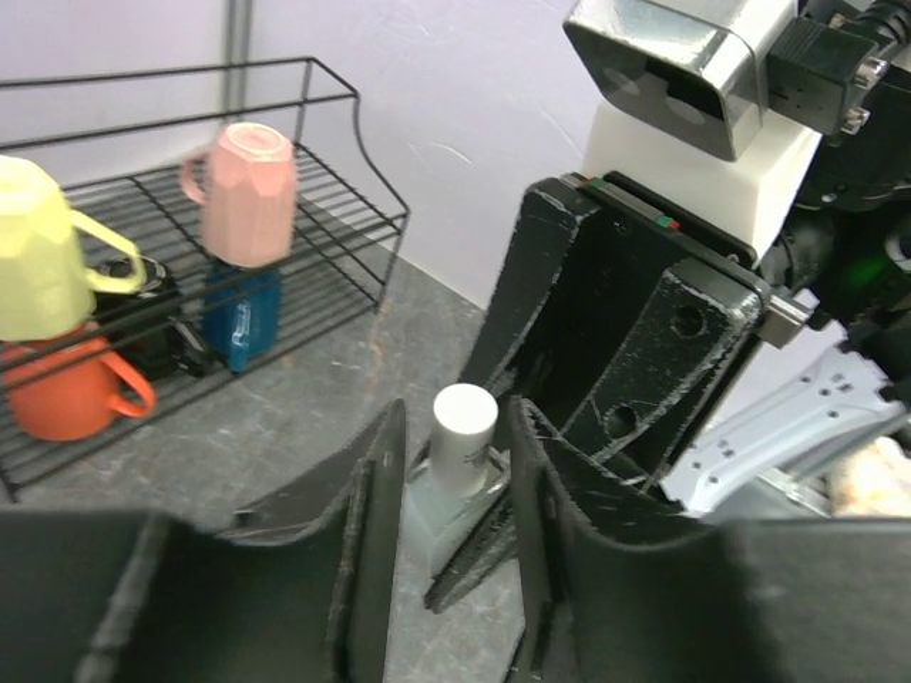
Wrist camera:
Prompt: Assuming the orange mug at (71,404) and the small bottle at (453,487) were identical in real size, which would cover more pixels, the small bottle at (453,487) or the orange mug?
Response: the small bottle

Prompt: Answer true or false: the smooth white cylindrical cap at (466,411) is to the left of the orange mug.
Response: false

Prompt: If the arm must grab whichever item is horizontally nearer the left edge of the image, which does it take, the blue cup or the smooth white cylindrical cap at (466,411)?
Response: the blue cup

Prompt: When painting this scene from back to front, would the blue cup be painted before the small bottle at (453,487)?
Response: yes

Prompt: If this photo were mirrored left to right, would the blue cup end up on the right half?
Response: yes

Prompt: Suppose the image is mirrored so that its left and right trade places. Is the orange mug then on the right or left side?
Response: right

